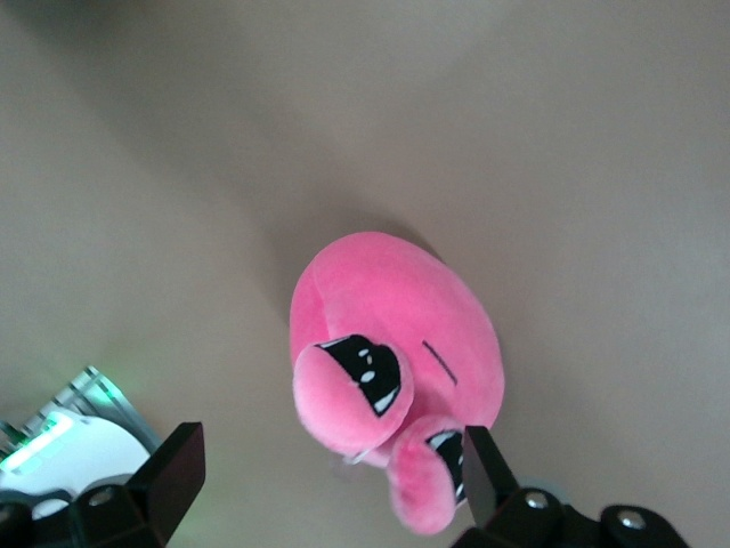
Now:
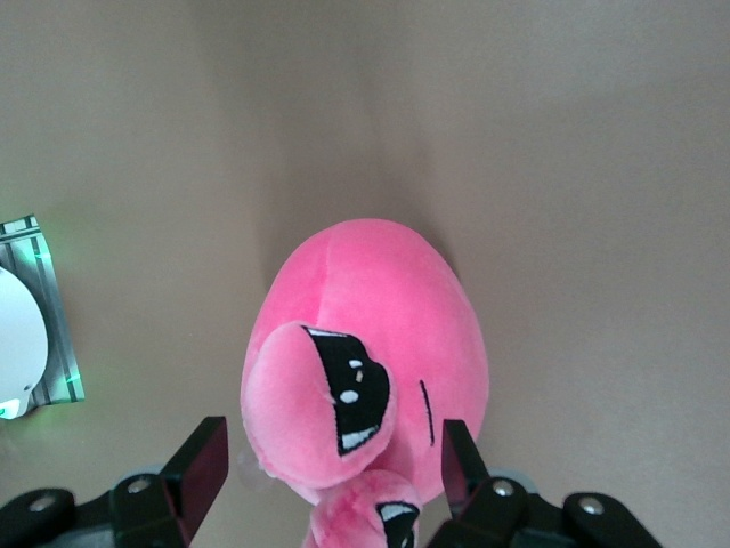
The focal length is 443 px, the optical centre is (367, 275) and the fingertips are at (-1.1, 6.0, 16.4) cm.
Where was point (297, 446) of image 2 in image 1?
[345, 425]
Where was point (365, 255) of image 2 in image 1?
[343, 270]
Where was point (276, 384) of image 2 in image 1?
[312, 391]
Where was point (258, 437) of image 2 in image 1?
[318, 431]
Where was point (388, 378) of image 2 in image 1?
[393, 351]
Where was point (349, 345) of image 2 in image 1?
[354, 342]
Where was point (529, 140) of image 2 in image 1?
[428, 117]
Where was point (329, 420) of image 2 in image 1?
[360, 397]
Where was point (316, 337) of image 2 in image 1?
[328, 348]
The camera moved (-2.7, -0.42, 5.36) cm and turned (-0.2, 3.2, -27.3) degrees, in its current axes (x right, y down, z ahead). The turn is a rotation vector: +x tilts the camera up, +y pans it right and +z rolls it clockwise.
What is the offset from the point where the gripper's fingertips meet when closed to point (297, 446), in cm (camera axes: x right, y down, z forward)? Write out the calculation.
In image 1: (345, 425)
Lens distortion: small
Corrected for the turn = (345, 425) rotated by (0.2, -3.2, 27.3) degrees = (254, 392)
Shift in y = 392 - 446 = -54 px
Pixels from centre = 392 - 275 = 117 px
Depth = (focal length * move down - pixels from centre * move ahead) / shift = (443 * (-0.42) - 117 * 5.36) / (-54) = (-186.06 - 627.12) / (-54) = -813.18 / (-54) = 15.1 cm
Right of the camera = (x - centre x) * depth / focal length = (297 - 367) * 15.1 / 443 = -2.4 cm
Down from the camera = (y - centre y) * depth / focal length = (446 - 275) * 15.1 / 443 = 5.8 cm
Offset = (right, down, depth) - fingertips = (-2.4, 5.8, 15.1) - (-1.1, 6.0, 16.4) = (-1.3, -0.2, -1.3) cm
Is that point where the fingertips would close? yes
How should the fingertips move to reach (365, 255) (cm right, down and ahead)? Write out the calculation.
In image 1: (343, 270)
Lens distortion: small
Corrected for the turn = (343, 270) rotated by (0.2, -3.2, 27.3) degrees = (324, 252)
Shift in x = 324 - 365 = -41 px
Pixels from centre = 324 - 367 = -43 px
Depth = (focal length * move right - pixels from centre * move ahead) / shift = (443 * (-2.7) - (-43) * 5.36) / (-41) = (-1196.1 - (-230.48)) / (-41) = -965.62 / (-41) = 23.6 cm
Right of the camera = (x - centre x) * depth / focal length = (365 - 367) * 23.6 / 443 = -0.1 cm
Down from the camera = (y - centre y) * depth / focal length = (255 - 275) * 23.6 / 443 = -1.1 cm
Offset = (right, down, depth) - fingertips = (-0.1, -1.1, 23.6) - (-1.1, 6.0, 16.4) = (1.0, -7.1, 7.2) cm
Is that point where the fingertips would close? no
